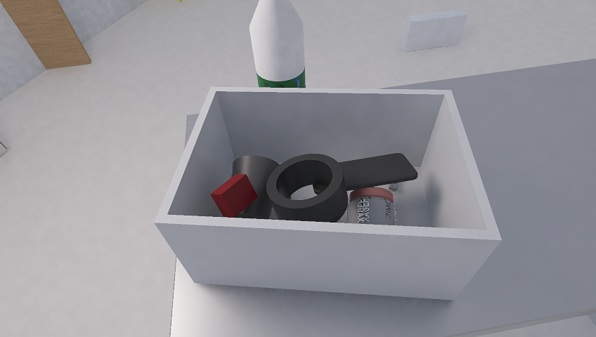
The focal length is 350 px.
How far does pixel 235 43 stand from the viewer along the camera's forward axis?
2.756m

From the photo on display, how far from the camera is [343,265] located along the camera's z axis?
0.437m

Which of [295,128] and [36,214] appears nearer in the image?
[295,128]

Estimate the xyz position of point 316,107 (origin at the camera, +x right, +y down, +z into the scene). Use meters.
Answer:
(0.030, -0.099, 0.564)

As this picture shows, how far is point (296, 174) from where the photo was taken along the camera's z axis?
49.5 centimetres

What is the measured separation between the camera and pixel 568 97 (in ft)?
2.507

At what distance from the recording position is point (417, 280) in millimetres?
450

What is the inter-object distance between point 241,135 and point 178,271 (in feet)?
0.826

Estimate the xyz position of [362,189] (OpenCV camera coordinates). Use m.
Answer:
(0.094, 0.031, 0.502)

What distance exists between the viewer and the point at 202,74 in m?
2.489

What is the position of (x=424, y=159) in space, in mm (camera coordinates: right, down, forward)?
(229, -17, 626)

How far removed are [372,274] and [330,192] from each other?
124 millimetres

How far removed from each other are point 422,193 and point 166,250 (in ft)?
4.259

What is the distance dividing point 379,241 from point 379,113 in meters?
0.250

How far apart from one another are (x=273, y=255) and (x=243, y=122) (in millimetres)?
263

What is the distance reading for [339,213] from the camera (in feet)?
1.457

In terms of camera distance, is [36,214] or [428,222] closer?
[428,222]

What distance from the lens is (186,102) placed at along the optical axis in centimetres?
227.5

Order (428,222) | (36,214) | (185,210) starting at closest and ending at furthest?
(185,210) < (428,222) < (36,214)

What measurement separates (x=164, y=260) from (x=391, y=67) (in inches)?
75.23

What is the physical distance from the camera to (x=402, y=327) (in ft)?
1.536

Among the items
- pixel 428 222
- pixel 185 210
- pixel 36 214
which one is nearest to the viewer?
pixel 185 210
